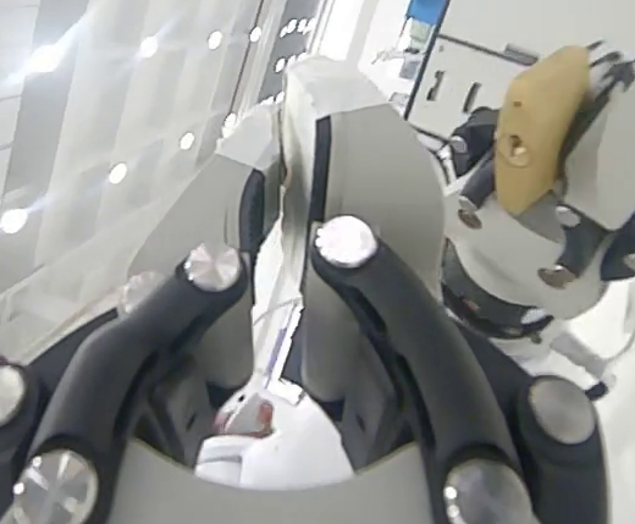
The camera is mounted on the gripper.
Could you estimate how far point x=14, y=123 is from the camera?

4.55 metres

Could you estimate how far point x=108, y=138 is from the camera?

5.95 metres

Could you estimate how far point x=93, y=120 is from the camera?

5.52 metres

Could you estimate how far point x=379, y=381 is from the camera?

0.09 metres

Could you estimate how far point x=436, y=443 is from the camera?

0.08 metres

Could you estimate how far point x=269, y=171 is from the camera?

0.12 metres

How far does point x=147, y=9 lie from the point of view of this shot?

5.43 metres

